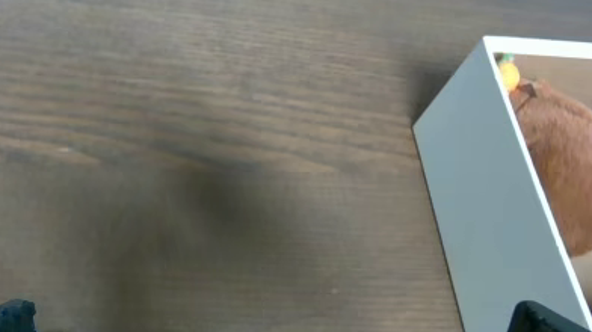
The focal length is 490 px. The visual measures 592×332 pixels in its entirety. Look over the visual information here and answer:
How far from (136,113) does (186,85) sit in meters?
0.04

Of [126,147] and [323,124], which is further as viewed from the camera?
[323,124]

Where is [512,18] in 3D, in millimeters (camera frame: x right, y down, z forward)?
(203, -139, 470)

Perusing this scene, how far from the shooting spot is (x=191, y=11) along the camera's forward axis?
38.8 centimetres

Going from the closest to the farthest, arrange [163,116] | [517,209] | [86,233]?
[517,209] < [86,233] < [163,116]

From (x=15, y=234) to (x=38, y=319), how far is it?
5.2cm

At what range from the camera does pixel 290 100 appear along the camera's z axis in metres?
0.37

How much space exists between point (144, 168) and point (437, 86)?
9.54 inches

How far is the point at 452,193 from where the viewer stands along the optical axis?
0.33 meters

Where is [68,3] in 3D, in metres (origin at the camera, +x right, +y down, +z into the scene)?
(-0.176, -0.125, 0.364)

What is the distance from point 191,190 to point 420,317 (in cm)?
16.4

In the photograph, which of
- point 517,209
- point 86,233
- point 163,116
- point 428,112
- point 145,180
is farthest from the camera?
point 428,112

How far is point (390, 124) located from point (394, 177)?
45mm

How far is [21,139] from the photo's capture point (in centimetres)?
30.4

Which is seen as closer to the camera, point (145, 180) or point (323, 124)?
point (145, 180)

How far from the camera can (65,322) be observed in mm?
261

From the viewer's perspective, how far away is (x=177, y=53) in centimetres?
36.5

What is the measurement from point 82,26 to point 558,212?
0.34m

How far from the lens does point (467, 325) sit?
309mm

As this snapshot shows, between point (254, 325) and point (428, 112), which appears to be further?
point (428, 112)

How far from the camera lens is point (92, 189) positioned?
30.0 centimetres

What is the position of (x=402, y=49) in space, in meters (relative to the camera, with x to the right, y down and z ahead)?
(0.089, -0.099, 0.419)

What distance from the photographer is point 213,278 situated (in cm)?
29.1
